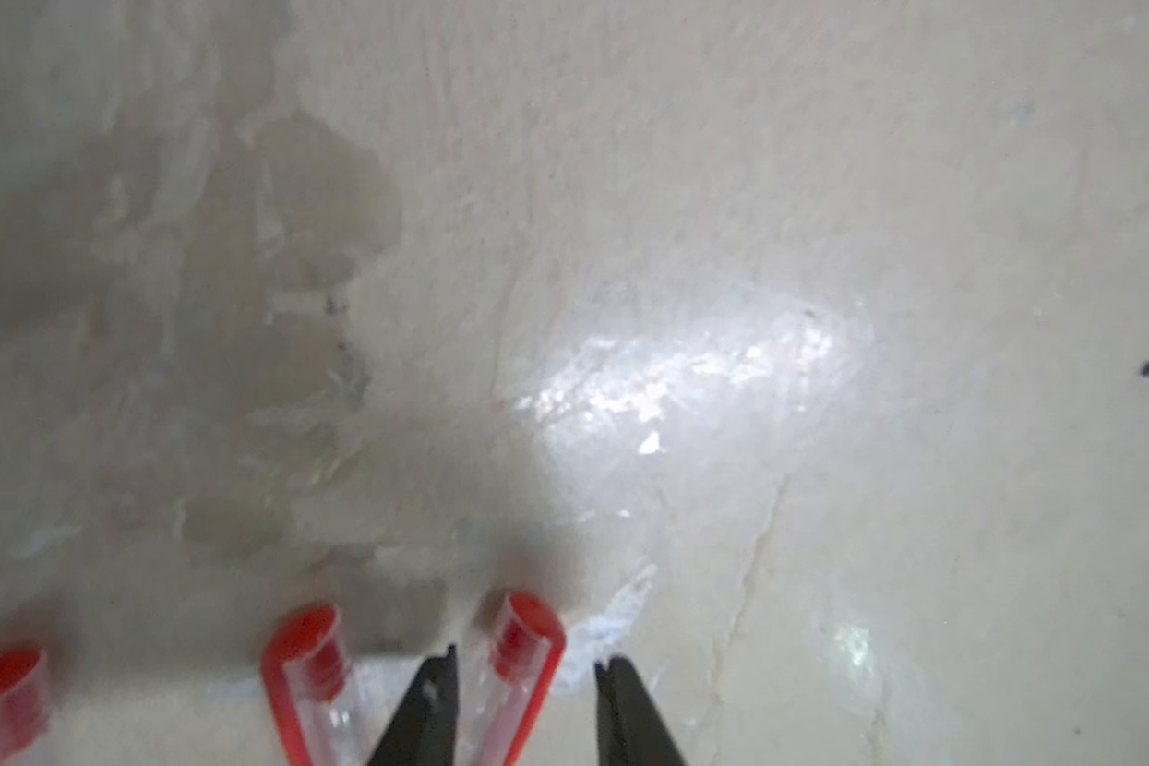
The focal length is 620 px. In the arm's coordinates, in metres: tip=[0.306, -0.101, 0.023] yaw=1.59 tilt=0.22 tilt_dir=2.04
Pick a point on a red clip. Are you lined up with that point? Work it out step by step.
Red clip: at (516, 669)
Where the gripper would land: (512, 662)
Gap right in the picture: about 0.001 m
Gap up in the picture: about -0.002 m
Picture right, in the arm's axes = (cos(yaw), sin(yaw)) = (cos(1.59), sin(1.59)) = (-0.019, 1.000)
Picture up, in the arm's axes = (-sin(yaw), cos(yaw)) = (-1.000, -0.019)
Move = gap right * picture right + gap up * picture up = 0.001 * (-0.019, 1.000) + (-0.002) * (-1.000, -0.019) = (0.002, 0.001) m
Target = tip + move = (0.306, -0.101) + (0.002, 0.001) = (0.308, -0.100) m
Length of the move = sqrt(0.002^2 + 0.001^2) = 0.002 m
Lined up (within 0.02 m)? 0.002 < 0.02, so yes
